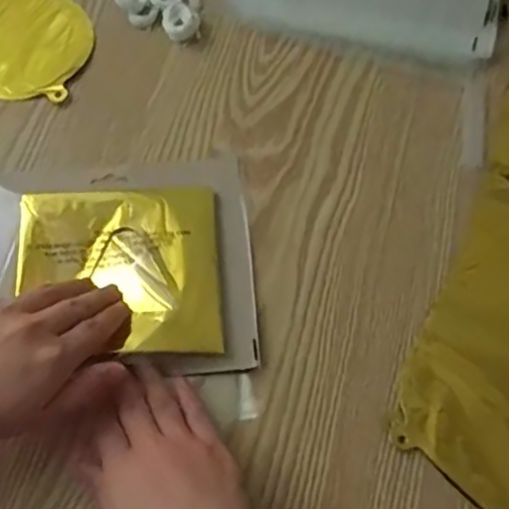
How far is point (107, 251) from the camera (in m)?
0.41
